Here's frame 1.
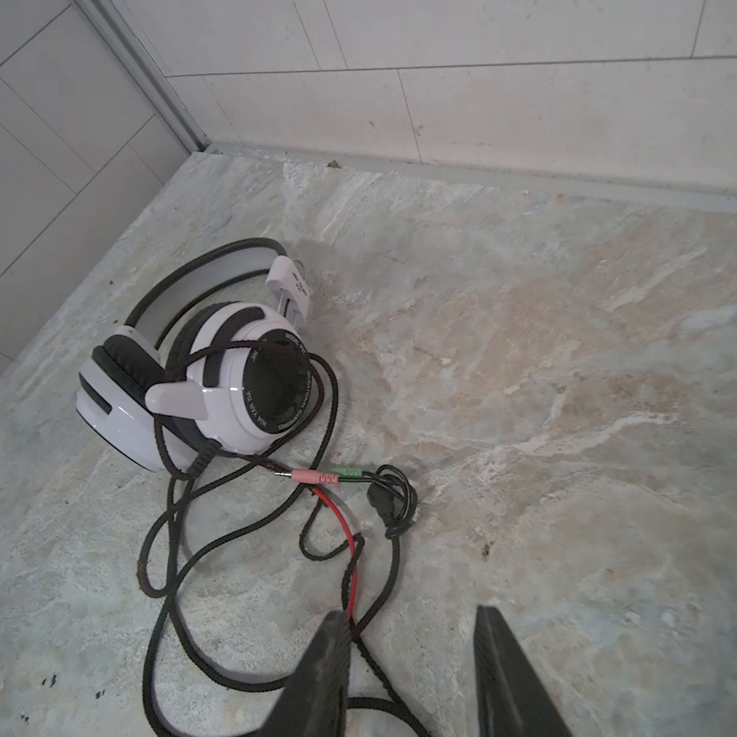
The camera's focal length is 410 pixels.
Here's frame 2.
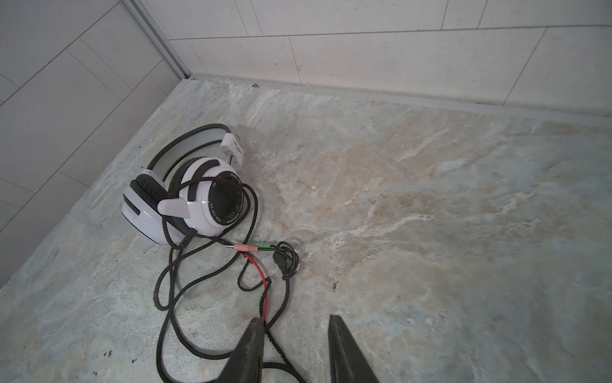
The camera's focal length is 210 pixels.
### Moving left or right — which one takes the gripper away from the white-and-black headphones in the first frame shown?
right

